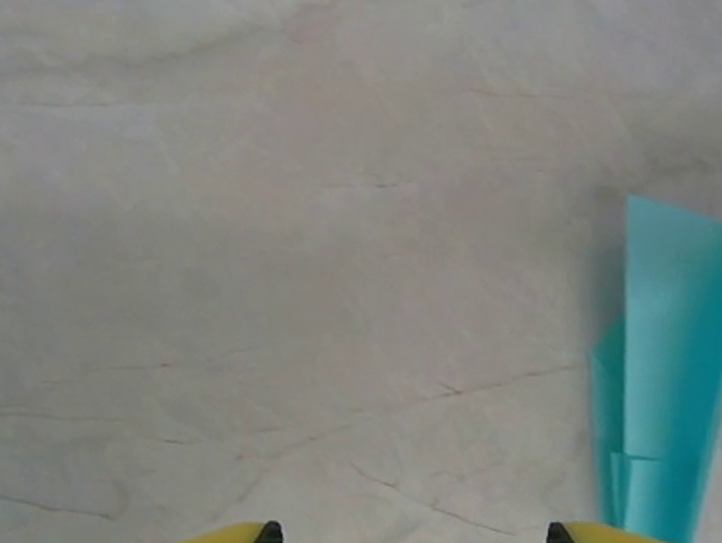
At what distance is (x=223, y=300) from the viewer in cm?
21.9

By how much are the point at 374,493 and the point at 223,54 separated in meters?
0.16

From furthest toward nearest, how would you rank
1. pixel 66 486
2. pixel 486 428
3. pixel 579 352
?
pixel 579 352
pixel 486 428
pixel 66 486

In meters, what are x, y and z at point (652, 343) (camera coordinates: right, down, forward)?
(0.115, 0.028, 0.258)

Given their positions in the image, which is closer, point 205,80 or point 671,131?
point 205,80

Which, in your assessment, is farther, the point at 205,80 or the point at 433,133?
the point at 433,133

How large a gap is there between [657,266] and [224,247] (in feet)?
0.56

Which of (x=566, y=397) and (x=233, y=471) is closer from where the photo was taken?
(x=233, y=471)

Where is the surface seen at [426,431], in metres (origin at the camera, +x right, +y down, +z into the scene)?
(0.022, 0.054, 0.224)

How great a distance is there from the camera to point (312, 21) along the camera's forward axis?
0.889 ft

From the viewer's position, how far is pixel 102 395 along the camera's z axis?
19.8 centimetres

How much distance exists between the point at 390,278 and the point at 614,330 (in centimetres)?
9.6

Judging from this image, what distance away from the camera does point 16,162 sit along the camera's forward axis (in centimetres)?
21.6

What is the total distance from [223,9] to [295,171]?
0.07m

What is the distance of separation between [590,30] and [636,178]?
0.261 feet

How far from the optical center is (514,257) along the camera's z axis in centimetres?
26.0

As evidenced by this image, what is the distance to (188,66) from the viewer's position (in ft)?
0.81

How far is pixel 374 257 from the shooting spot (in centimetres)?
24.2

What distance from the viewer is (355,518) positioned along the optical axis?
207 millimetres

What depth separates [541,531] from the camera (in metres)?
0.22

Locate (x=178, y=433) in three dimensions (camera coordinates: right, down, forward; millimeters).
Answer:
(-53, 48, 201)

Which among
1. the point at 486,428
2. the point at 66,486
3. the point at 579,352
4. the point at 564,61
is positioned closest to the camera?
the point at 66,486

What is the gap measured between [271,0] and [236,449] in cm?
17.0
